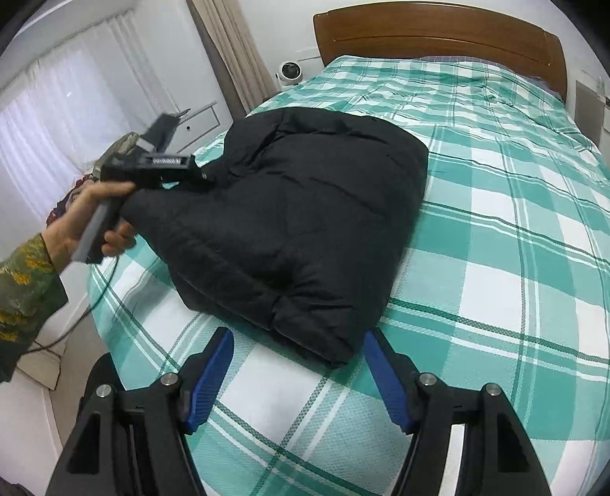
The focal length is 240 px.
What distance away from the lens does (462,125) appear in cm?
54.9

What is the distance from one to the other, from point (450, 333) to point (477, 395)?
0.17 metres

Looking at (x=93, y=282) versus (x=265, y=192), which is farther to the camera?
(x=93, y=282)

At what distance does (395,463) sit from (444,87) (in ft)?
4.67

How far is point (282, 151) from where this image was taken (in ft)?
0.96

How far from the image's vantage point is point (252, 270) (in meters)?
0.21

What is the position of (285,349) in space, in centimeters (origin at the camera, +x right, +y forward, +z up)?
(-2.0, 24.2, -10.7)

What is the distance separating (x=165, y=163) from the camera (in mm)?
247

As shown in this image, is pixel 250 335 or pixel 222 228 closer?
pixel 222 228

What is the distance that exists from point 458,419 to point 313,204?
21.9 centimetres

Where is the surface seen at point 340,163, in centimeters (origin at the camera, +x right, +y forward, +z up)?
(4.2, 27.3, 9.9)

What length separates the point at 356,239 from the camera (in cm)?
22.8

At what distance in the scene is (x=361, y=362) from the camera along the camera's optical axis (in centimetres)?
21.4

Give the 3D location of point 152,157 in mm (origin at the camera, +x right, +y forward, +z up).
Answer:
(-187, 248, 116)

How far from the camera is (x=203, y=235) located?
0.710 ft

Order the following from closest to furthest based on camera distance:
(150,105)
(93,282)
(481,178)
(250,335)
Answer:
1. (250,335)
2. (481,178)
3. (93,282)
4. (150,105)

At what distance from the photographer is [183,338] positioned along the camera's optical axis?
0.28m

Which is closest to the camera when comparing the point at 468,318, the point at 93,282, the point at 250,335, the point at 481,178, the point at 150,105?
the point at 468,318

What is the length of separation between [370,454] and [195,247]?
24.8cm

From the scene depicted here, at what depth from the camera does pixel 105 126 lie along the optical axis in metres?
1.61

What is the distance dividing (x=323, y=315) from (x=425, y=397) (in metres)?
0.13

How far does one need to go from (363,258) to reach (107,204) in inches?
12.08

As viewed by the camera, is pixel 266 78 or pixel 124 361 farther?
pixel 266 78
